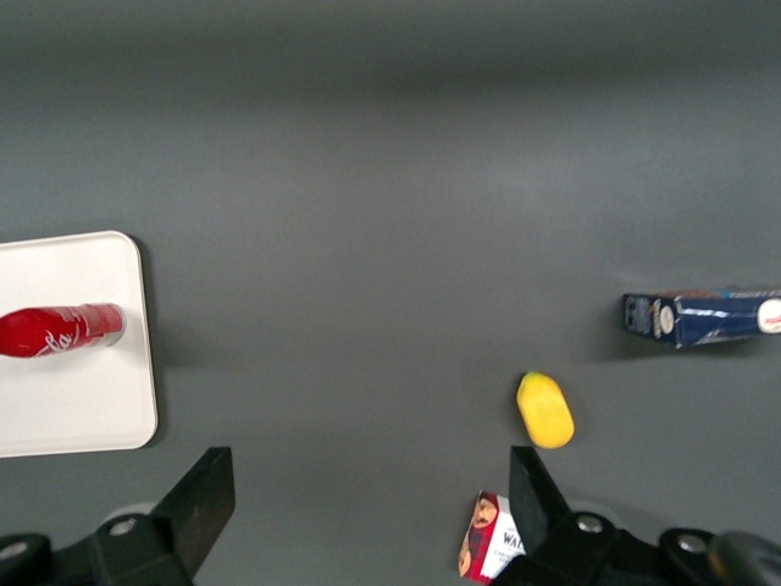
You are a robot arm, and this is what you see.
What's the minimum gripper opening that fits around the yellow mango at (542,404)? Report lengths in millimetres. 47 millimetres
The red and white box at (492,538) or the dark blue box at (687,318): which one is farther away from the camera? the red and white box
